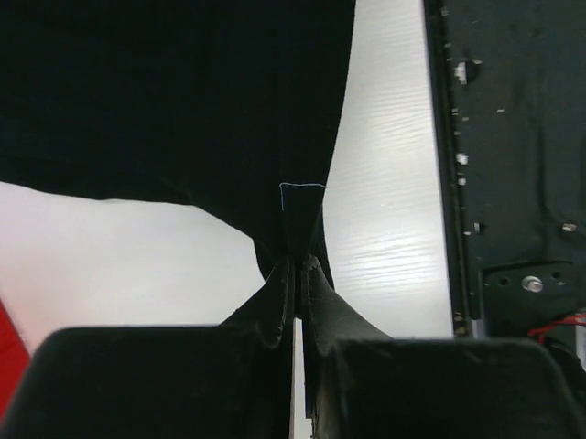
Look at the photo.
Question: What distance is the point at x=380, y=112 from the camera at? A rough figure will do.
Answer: 285mm

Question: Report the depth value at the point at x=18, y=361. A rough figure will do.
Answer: 378mm

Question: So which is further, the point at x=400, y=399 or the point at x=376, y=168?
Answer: the point at x=376, y=168

